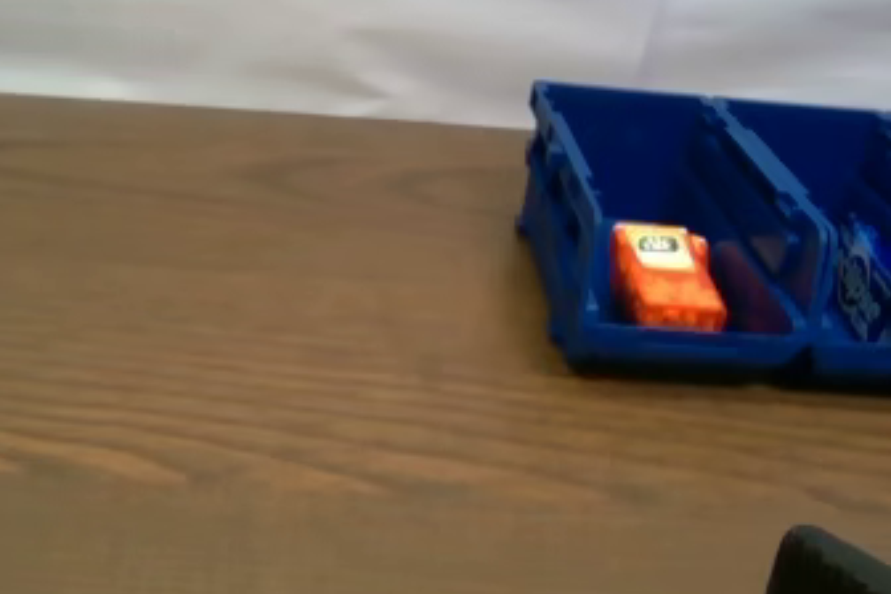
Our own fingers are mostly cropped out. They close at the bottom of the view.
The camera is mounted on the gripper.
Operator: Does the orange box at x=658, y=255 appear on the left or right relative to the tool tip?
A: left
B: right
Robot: B
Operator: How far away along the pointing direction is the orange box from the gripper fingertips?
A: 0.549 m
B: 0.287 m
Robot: B
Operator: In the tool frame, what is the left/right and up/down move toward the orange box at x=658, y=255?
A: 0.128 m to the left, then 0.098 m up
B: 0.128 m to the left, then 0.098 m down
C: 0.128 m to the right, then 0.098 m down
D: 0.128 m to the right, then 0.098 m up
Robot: C
